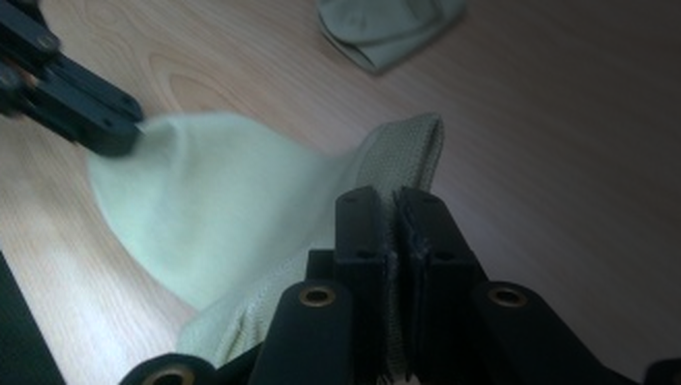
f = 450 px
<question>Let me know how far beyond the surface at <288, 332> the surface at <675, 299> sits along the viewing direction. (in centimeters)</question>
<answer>11.8</answer>
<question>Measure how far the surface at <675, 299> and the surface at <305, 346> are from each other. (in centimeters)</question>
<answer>18.8</answer>
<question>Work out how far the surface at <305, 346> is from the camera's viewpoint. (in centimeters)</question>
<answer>5.9</answer>
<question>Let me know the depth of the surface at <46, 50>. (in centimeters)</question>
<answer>18.4</answer>
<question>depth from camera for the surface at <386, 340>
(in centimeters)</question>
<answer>7.9</answer>
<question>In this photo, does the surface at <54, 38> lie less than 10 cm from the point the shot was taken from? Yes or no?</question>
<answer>no</answer>
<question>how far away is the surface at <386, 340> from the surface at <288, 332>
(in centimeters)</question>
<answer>2.4</answer>
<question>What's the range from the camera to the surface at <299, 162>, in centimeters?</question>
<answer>22.3</answer>
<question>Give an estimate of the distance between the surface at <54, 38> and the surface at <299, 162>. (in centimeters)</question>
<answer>11.7</answer>
